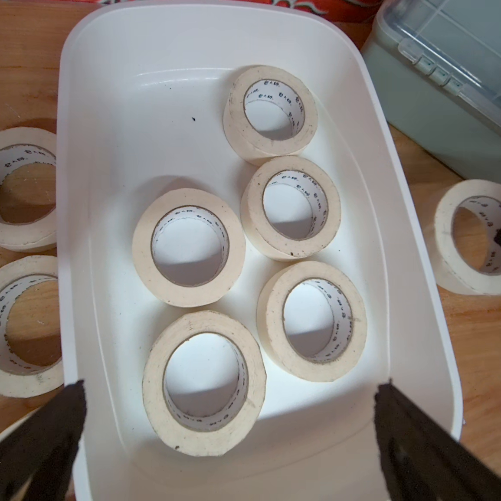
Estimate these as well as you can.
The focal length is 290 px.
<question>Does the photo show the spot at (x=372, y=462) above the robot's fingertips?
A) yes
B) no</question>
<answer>B) no</answer>
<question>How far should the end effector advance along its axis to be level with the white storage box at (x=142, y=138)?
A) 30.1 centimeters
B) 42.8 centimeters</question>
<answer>A) 30.1 centimeters</answer>
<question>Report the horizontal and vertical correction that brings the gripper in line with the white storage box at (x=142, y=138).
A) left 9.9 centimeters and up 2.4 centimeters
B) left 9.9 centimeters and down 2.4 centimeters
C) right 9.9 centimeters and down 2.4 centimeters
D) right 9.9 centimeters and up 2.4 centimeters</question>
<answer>A) left 9.9 centimeters and up 2.4 centimeters</answer>
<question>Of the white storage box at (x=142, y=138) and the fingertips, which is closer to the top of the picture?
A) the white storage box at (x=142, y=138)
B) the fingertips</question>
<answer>A) the white storage box at (x=142, y=138)</answer>
